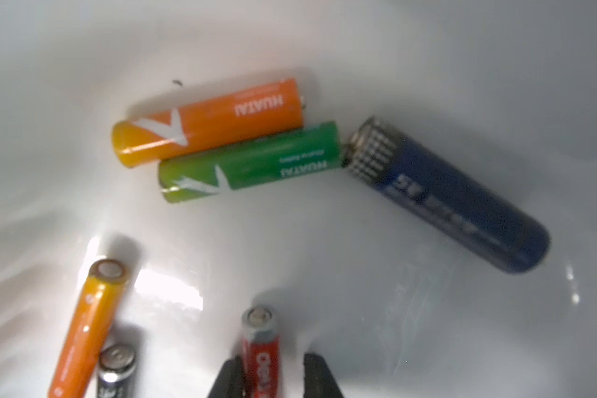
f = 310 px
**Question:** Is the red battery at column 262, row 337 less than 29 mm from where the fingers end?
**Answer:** yes

